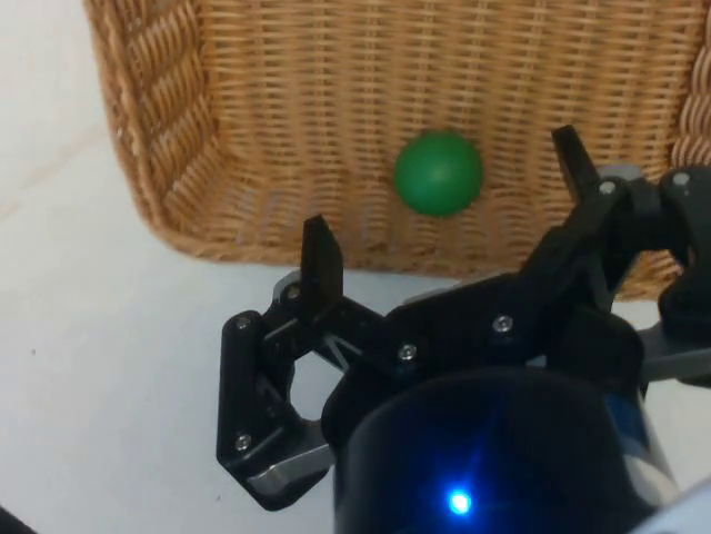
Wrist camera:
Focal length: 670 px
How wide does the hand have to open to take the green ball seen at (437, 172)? The green ball seen at (437, 172): about 4.2 centimetres.
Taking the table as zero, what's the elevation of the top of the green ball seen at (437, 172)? Its top is 4.6 centimetres up.
